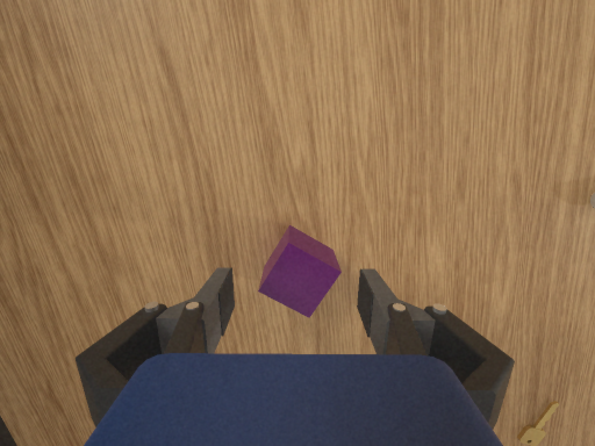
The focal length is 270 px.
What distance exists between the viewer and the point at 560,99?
0.561ft

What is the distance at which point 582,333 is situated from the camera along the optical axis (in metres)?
0.218

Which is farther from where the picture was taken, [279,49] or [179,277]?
[179,277]

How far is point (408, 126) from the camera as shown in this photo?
0.572ft

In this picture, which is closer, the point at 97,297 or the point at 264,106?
the point at 264,106

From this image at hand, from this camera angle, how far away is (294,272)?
0.529 ft

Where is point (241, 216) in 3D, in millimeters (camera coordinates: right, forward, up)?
(-39, 189, 4)

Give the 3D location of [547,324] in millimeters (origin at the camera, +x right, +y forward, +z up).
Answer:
(198, 216, -80)

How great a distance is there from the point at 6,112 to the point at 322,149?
0.198 metres

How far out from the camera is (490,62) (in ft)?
0.541

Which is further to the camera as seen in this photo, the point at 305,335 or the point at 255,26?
the point at 305,335

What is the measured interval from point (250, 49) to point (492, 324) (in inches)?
10.36

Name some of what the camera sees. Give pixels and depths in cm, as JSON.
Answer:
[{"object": "key", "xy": [536, 430], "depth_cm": 24.2}, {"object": "block", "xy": [299, 272], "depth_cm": 16.1}]

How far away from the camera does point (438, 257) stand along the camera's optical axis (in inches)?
7.84

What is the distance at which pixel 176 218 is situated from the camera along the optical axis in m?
0.189

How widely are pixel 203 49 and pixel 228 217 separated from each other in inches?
4.07

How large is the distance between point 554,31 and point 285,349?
0.274 metres

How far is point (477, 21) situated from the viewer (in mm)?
159
